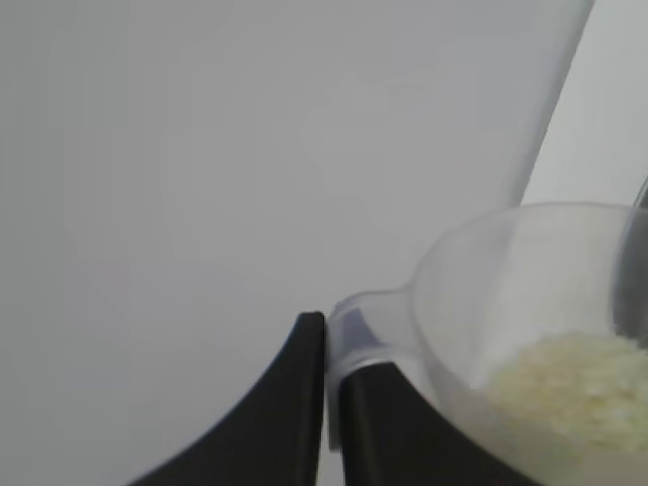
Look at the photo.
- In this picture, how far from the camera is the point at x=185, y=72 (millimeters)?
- ~432 millimeters.
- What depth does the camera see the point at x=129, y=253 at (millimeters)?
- ~412 millimeters.
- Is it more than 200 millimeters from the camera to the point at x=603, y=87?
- Yes.
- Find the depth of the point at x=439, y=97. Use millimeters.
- ~477 millimeters.
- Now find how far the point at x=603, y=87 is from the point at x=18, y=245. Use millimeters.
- ~482 millimeters.
